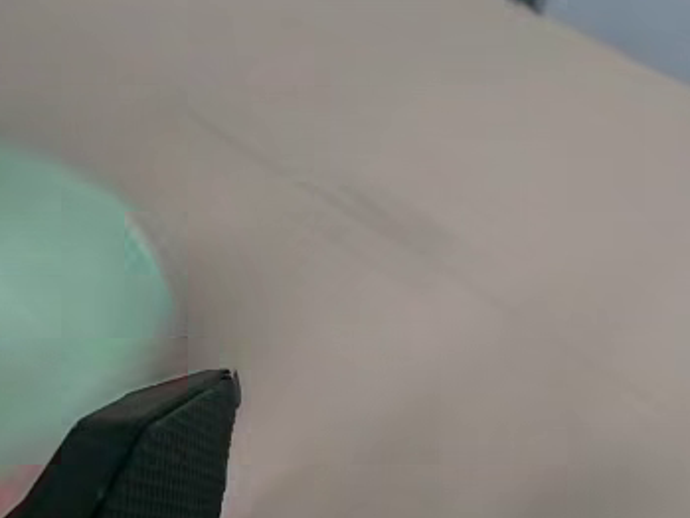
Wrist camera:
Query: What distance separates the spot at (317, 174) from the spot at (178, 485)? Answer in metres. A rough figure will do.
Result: 0.33 metres
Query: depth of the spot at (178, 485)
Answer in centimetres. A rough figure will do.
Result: 8 centimetres
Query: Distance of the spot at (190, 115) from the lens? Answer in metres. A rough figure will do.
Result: 0.42 metres
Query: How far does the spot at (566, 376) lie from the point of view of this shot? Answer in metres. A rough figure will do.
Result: 0.33 metres
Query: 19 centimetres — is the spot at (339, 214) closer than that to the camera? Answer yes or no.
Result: no
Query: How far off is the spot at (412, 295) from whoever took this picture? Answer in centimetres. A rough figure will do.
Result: 35 centimetres
